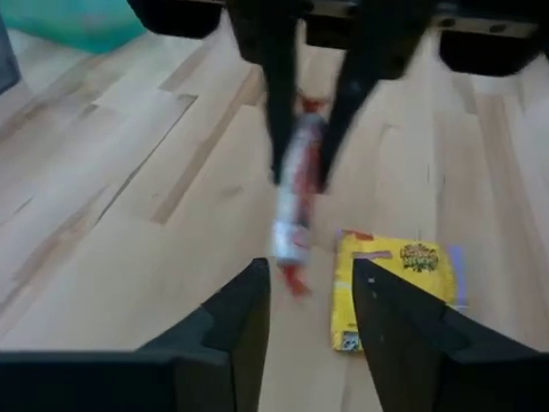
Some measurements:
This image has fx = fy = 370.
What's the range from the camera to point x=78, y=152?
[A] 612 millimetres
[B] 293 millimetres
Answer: B
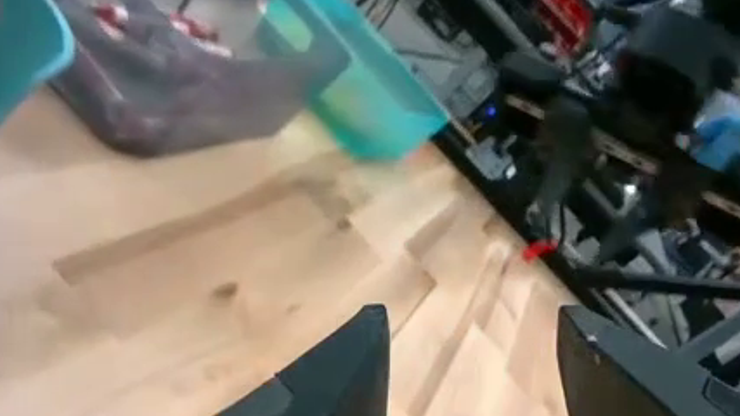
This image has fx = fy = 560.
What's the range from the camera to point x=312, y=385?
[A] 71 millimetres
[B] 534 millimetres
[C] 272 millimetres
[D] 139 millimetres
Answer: A
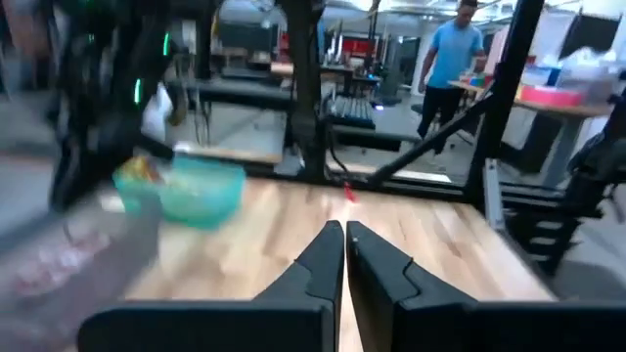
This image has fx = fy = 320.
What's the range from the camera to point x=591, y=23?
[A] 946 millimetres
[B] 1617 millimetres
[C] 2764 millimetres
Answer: C
